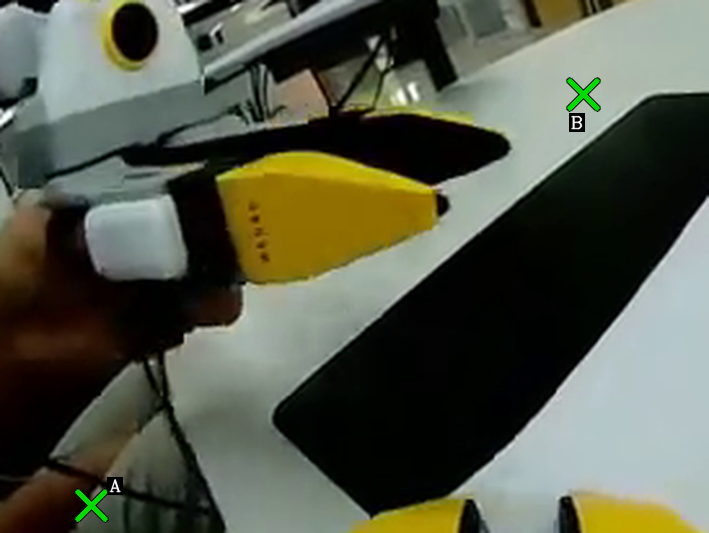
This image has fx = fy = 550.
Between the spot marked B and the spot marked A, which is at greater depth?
The spot marked A.
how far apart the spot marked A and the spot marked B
Roughly 70.1 cm.
